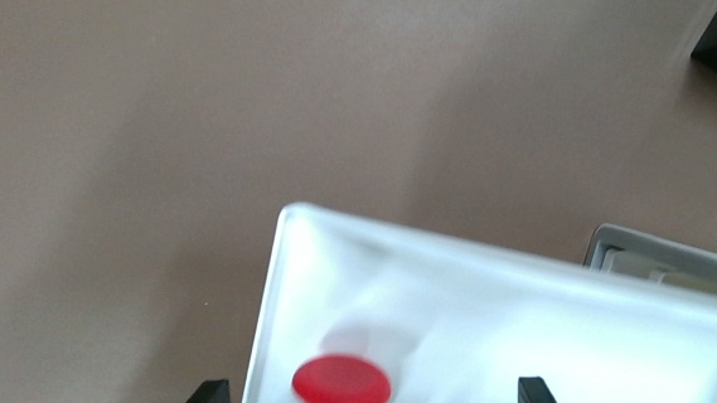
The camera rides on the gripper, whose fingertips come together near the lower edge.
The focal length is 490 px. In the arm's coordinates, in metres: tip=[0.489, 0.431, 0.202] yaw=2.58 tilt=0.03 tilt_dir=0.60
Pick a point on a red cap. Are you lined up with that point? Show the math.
Red cap: pixel (340, 387)
Spot straight below the gripper: (385, 297)
Error right in the image: about -0.022 m
Error up in the image: about -0.036 m
Image right, in the arm's axes = (cos(yaw), sin(yaw)) = (cos(2.58), sin(2.58)) = (-0.846, 0.533)
Image up, in the arm's axes = (-sin(yaw), cos(yaw)) = (-0.533, -0.846)
Move = error right * image right + error up * image up = -0.022 * (-0.846, 0.533) + (-0.036) * (-0.533, -0.846) = (0.038, 0.019) m
New position = tip + move = (0.489, 0.431) + (0.038, 0.019) = (0.527, 0.450) m
Length of the move = sqrt(0.038^2 + 0.019^2) = 0.042 m
Lined up (within 0.02 m)? 0.042 >= 0.02, so no
